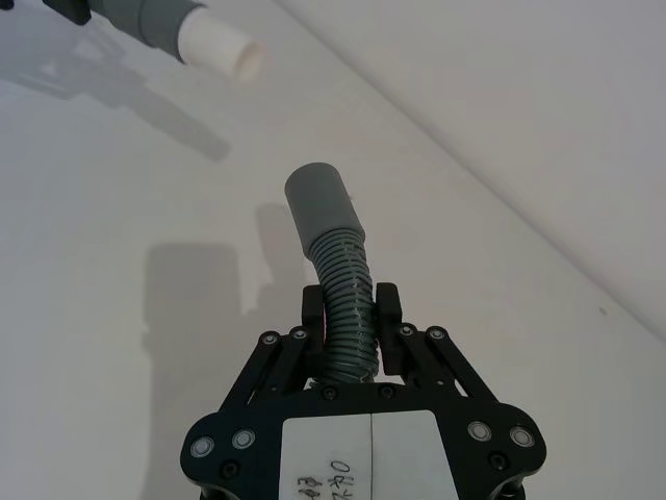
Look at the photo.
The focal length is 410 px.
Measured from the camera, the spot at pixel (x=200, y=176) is 0.279 m away.
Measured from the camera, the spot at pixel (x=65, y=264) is 0.220 m away.
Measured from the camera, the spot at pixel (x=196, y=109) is 0.307 m away.
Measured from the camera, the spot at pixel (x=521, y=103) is 0.391 m away.
